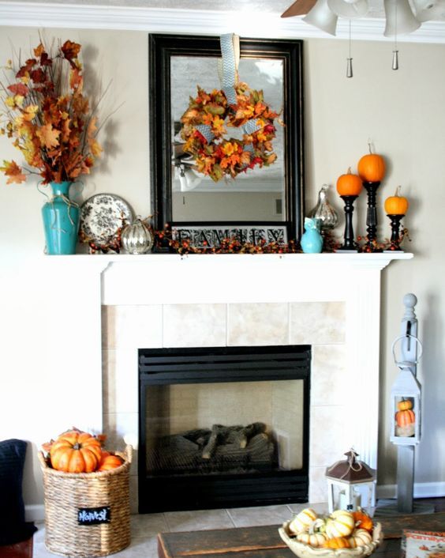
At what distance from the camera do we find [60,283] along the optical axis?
3785 mm

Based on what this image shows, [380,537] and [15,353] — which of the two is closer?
[380,537]

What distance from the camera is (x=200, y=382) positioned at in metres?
3.97

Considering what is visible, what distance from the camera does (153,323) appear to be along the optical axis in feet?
12.7

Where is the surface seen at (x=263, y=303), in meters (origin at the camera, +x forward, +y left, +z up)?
(3.99, -0.21, -0.12)

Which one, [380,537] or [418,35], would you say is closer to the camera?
[380,537]

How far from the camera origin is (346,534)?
222cm

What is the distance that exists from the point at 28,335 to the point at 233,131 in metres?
1.41

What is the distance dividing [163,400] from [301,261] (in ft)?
3.29

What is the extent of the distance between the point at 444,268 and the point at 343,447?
3.59ft

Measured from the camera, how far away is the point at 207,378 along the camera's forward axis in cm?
398

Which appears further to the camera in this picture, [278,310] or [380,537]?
[278,310]

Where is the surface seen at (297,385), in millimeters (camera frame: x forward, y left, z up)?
(4113, -391, -556)

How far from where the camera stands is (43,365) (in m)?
3.80

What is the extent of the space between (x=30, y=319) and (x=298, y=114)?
1670mm

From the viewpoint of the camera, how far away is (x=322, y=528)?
2.25 metres

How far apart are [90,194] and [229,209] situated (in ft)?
2.26

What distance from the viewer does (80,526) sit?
11.2ft

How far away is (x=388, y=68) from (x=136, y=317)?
6.03ft

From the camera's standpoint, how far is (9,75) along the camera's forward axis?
370cm

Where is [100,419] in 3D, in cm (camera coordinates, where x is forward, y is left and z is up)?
(379, 59, -68)
